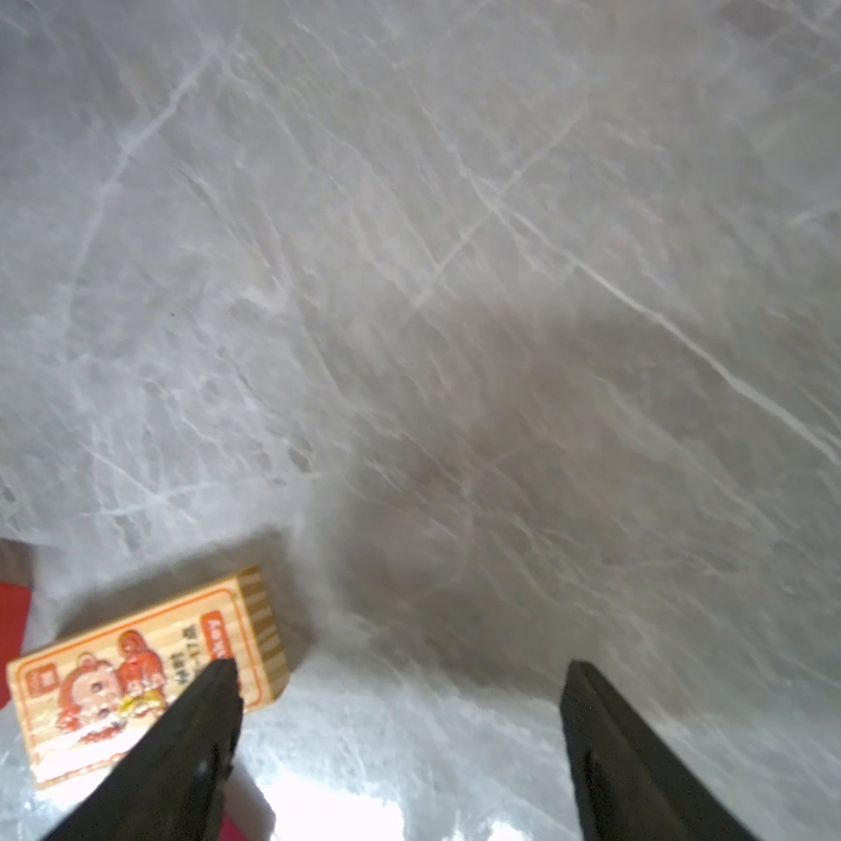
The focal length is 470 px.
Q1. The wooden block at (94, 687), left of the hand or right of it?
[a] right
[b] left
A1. [b] left

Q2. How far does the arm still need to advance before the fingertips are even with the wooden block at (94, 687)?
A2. 1.0 cm

